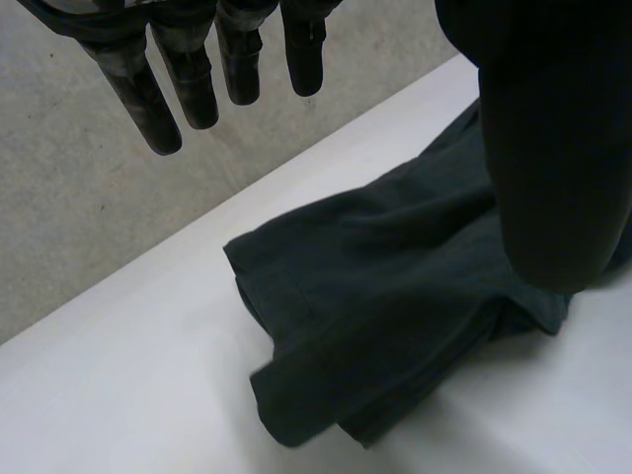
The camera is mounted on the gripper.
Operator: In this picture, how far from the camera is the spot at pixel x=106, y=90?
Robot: The camera is separated from the spot at pixel x=106, y=90 by 597 mm.
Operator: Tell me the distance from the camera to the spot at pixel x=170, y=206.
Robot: The camera is separated from the spot at pixel x=170, y=206 by 679 mm.
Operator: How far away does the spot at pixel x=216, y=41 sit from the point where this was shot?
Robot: The picture puts the spot at pixel x=216, y=41 at a depth of 656 mm.
